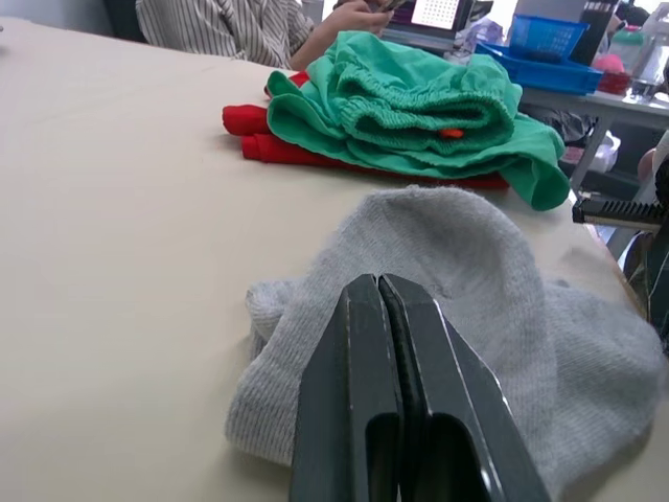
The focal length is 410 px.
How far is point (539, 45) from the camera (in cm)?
98.4
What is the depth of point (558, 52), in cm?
98.7
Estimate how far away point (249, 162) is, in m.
0.297
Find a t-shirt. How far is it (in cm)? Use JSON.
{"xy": [263, 31], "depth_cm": 82.3}
